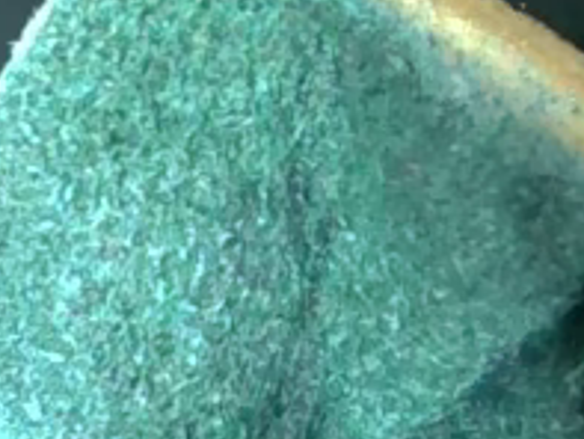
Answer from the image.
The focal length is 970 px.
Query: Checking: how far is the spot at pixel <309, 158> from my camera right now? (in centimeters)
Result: 6.8 centimeters.
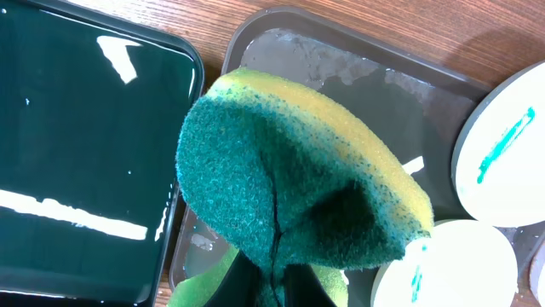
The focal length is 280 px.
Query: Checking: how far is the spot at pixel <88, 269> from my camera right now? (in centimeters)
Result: 26.3 centimeters.
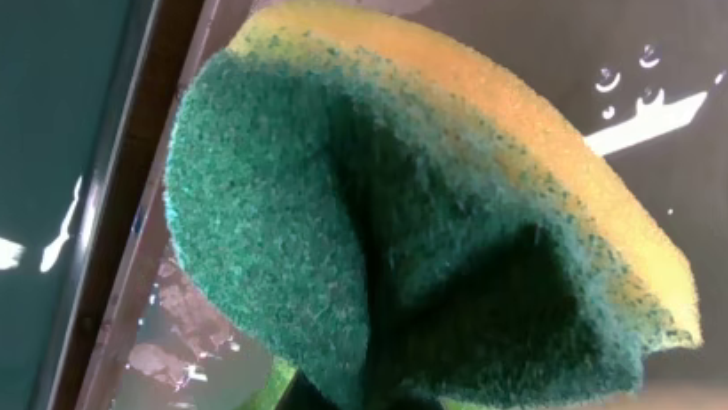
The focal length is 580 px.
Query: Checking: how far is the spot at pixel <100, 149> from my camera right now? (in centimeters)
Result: 17.2 centimeters.
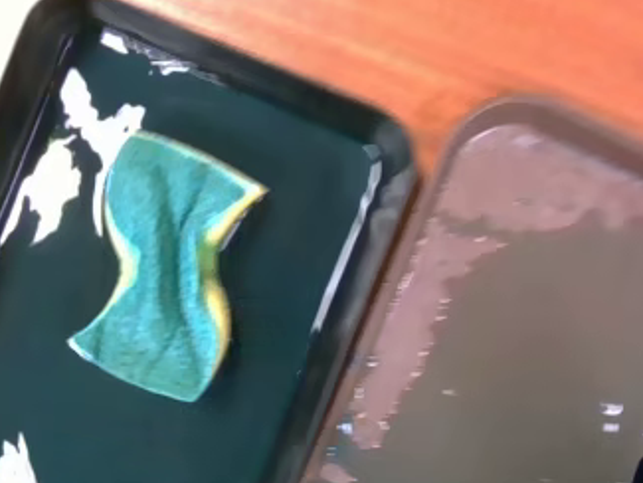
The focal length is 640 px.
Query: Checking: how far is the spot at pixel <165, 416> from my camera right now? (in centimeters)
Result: 32.4 centimeters.
